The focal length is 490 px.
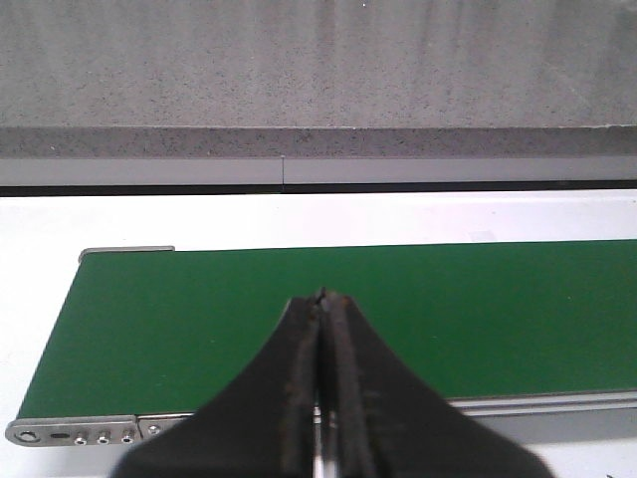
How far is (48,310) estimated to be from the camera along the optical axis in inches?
17.90

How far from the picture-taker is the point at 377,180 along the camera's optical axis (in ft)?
1.991

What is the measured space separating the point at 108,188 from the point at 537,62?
600mm

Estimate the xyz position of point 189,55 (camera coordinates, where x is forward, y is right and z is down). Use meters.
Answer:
(0.672, -0.178, -0.221)

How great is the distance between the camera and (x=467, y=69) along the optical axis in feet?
2.199

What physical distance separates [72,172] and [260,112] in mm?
230

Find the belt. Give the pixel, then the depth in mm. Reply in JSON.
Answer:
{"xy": [199, 329], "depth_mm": 365}

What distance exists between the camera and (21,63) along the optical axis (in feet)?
2.067

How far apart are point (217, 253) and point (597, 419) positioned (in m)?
0.337

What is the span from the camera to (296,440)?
63 mm

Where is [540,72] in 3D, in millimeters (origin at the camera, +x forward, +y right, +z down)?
(670, 302, -197)

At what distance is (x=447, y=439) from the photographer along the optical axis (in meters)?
0.063

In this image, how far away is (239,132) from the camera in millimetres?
536

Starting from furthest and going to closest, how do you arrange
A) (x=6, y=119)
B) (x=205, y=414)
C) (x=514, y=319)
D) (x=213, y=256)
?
(x=6, y=119) > (x=213, y=256) > (x=514, y=319) > (x=205, y=414)

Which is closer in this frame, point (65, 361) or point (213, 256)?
point (65, 361)

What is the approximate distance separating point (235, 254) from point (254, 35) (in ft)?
1.432

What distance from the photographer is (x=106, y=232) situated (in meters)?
0.536

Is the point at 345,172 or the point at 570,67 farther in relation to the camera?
the point at 570,67
